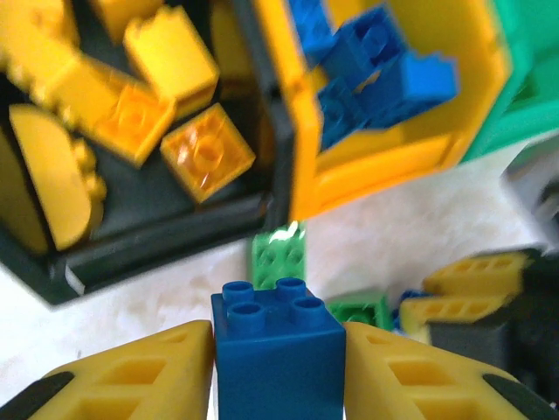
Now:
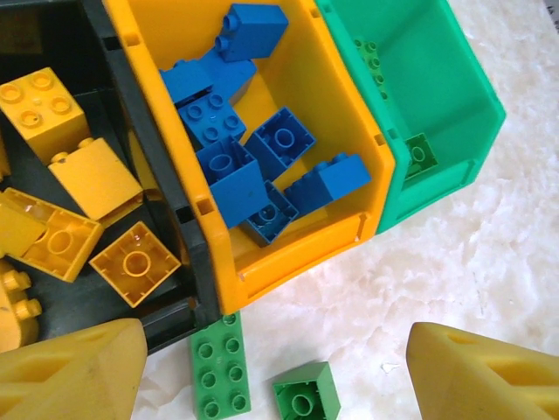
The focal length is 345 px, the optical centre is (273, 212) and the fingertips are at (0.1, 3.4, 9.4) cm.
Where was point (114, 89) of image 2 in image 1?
out of view
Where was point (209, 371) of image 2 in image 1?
[269, 278]
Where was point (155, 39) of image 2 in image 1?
out of view
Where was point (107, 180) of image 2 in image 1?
[184, 61]
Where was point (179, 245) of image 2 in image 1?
[260, 133]
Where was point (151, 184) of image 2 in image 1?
[236, 65]
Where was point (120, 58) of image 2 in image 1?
out of view
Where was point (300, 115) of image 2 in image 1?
[399, 13]
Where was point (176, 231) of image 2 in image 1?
[260, 116]
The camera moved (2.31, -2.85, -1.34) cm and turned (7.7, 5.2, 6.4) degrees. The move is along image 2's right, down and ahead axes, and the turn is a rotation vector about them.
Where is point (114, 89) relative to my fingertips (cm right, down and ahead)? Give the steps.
In image 1: out of view, so can't triangulate
Depth: about 16.3 cm
Right of the camera = (x - centre x) * depth / focal length = (114 - 273) * 16.3 / 345 = -7.5 cm
Down from the camera = (y - centre y) * depth / focal length = (89 - 212) * 16.3 / 345 = -5.8 cm
From the fingertips = (right, down, depth) - fingertips = (-7.5, -5.8, 16.3) - (0.1, 3.4, 9.4) = (-7.6, -9.2, 6.9) cm
Between the fingers? no
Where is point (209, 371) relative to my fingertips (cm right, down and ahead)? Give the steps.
In image 1: (269, 278)
Lens distortion: small
Without the rotation = (269, 278) rotated by (-7.7, -5.2, -6.4) degrees = (247, 330)
Parallax in y = 330 - 371 = -41 px
Pixels from centre = 330 - 212 = 118 px
Depth = (focal length * move down - pixels from centre * move ahead) / parallax = (345 * (-2.85) - 118 * (-1.34)) / (-41) = (-983.25 - (-158.12)) / (-41) = -825.13 / (-41) = 20.1 cm
Right of the camera = (x - centre x) * depth / focal length = (209 - 273) * 20.1 / 345 = -3.7 cm
Down from the camera = (y - centre y) * depth / focal length = (371 - 212) * 20.1 / 345 = 9.3 cm
From the fingertips = (right, down, depth) - fingertips = (-3.7, 9.3, 20.1) - (0.1, 3.4, 9.4) = (-3.8, 5.9, 10.7) cm
Between the fingers? no
